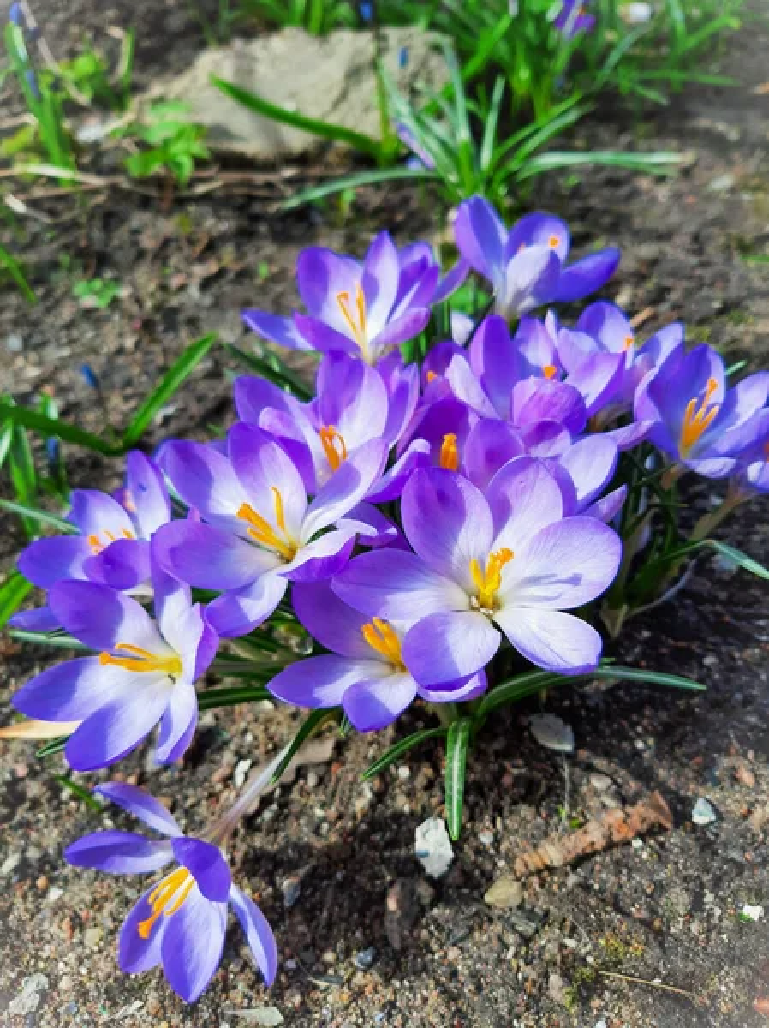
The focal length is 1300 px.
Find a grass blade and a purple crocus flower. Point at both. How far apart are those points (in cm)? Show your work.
Grass blade: pixel (456, 773), depth ≈ 35.6 cm
Purple crocus flower: pixel (487, 574), depth ≈ 33.2 cm
Gap in the image plane ≈ 5.6 cm
Depth gap = 35.6 - 33.2 = 2.4 cm
Distance = √(gap in the image plane² + depth gap²) = √(5.6² + 2.4²) = 6.1 cm
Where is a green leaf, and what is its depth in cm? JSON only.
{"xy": [298, 119], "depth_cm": 62.0}
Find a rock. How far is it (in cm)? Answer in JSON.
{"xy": [298, 86], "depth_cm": 72.7}
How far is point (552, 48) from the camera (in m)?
0.71
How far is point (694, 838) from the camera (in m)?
0.39
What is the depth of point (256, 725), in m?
0.43
